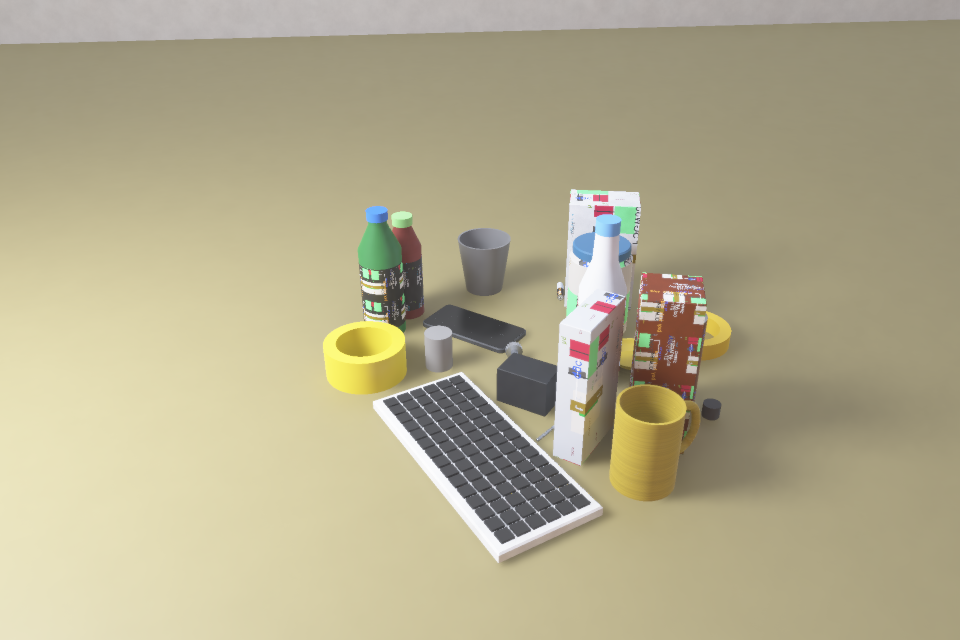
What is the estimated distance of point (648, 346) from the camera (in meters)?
0.866

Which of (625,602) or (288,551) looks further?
(288,551)

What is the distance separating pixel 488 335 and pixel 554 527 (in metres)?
0.395

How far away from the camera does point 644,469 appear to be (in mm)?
841

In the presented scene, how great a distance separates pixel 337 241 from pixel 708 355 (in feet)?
2.324

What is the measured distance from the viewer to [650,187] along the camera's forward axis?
169.2cm

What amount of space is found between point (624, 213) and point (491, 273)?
230mm

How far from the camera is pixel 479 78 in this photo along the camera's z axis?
255.5cm

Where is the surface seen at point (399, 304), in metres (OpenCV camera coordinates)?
(-0.116, -0.022, 1.146)

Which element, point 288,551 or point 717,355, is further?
point 717,355

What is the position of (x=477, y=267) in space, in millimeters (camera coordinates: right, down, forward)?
(-4, -82, 1241)

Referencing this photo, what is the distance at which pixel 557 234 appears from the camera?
1482mm

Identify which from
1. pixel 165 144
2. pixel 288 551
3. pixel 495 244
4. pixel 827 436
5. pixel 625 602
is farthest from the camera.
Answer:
pixel 165 144

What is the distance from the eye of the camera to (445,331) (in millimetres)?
1076

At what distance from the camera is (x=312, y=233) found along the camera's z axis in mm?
1492

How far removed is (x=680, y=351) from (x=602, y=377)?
9.1cm

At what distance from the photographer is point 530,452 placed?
909 mm

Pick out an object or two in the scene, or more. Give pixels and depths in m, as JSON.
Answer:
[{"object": "box", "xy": [669, 333], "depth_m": 0.854}, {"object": "phone", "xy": [476, 328], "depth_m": 1.168}]
